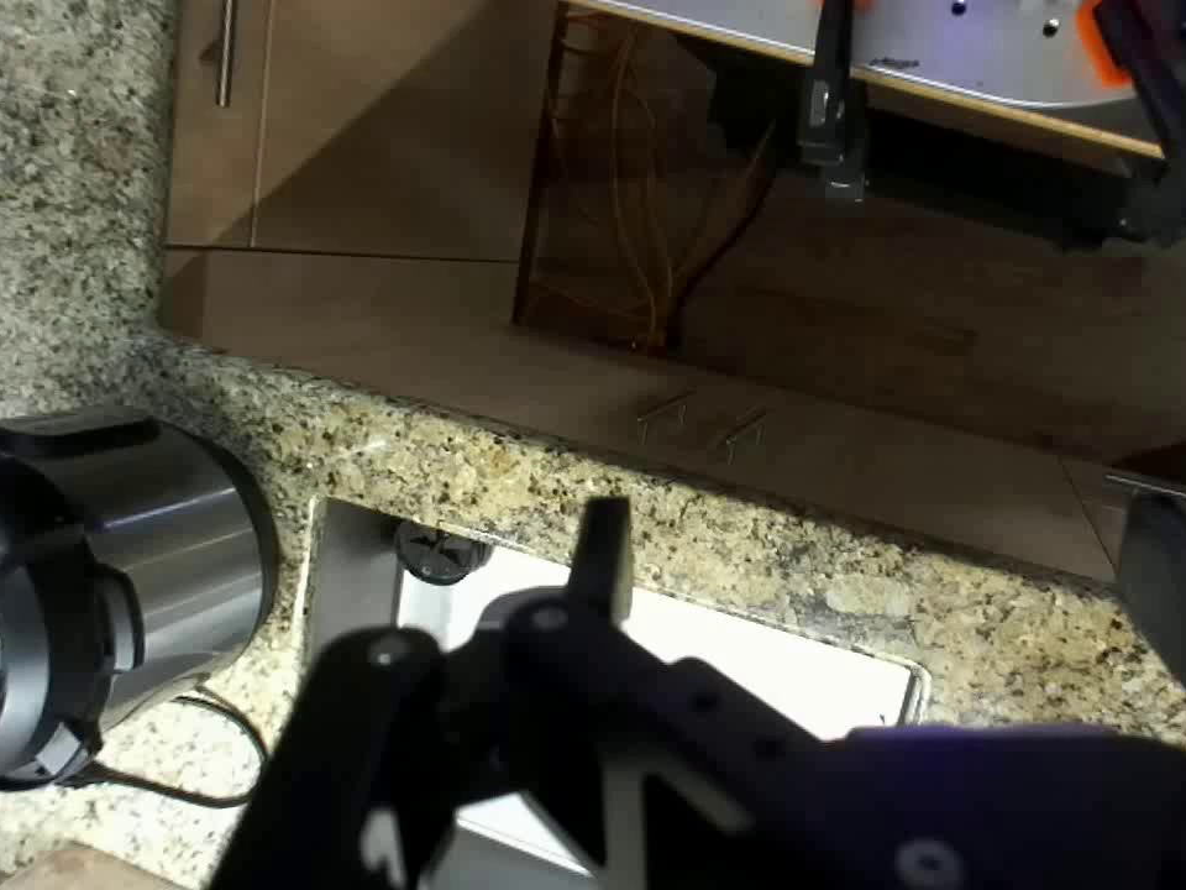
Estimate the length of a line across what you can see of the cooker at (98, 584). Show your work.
Physical size ≈ 25.7 cm
Edge pixels: (98, 408), (98, 754)
Apparent size = 754 - 408 = 346 px
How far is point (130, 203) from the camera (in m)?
0.74
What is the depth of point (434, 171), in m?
1.12
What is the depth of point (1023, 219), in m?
1.26
